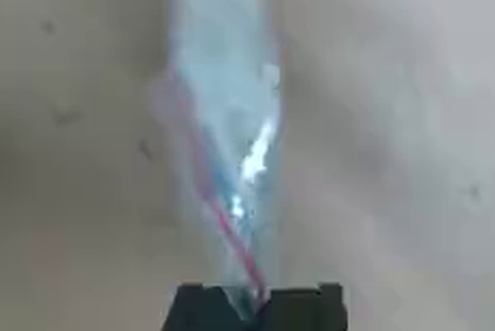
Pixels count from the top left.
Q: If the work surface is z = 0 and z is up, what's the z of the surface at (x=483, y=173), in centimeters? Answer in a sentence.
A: Its height is 0.0 centimeters.
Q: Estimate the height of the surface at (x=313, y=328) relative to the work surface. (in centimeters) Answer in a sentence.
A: It's 21.5 centimeters up.
